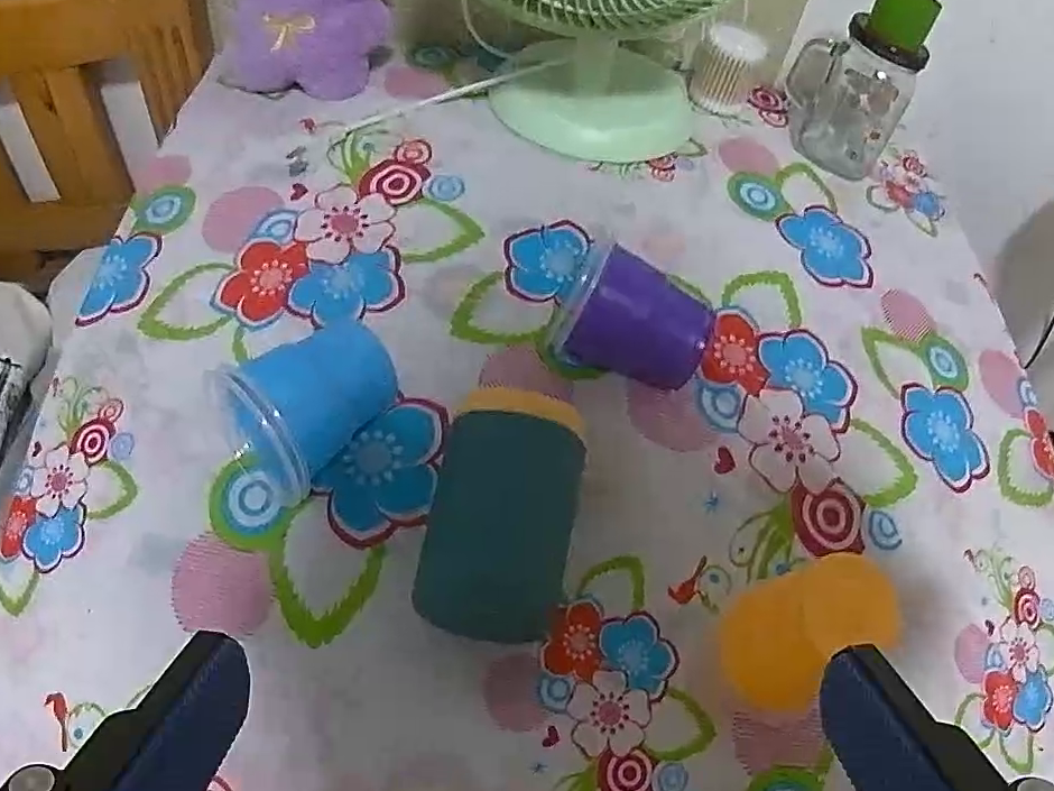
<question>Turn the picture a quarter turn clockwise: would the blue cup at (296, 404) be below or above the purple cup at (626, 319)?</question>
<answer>Above.</answer>
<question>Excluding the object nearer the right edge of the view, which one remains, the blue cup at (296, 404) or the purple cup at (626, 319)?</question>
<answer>The blue cup.</answer>
